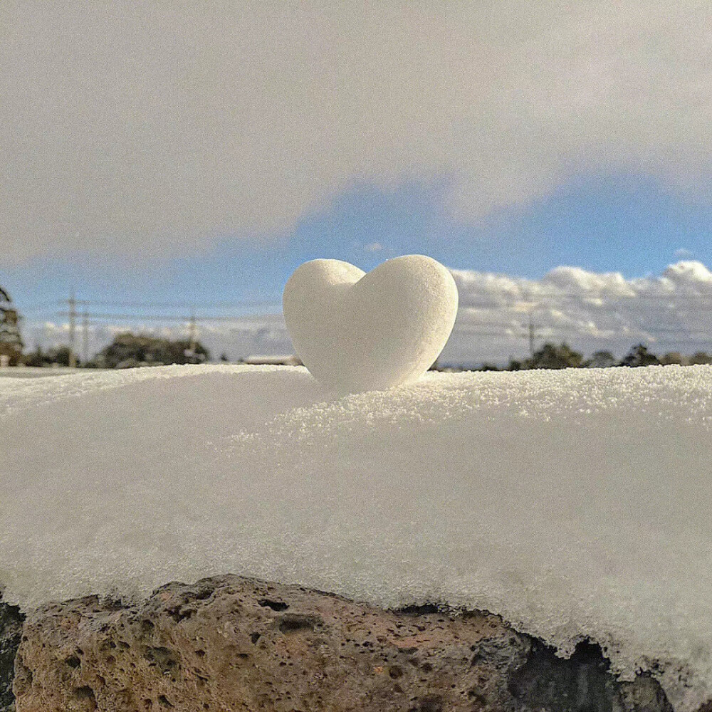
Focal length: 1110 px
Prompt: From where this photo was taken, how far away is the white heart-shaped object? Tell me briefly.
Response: It's 39.6 cm away.

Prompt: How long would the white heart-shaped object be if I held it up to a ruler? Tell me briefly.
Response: 6.1 cm, roughly.

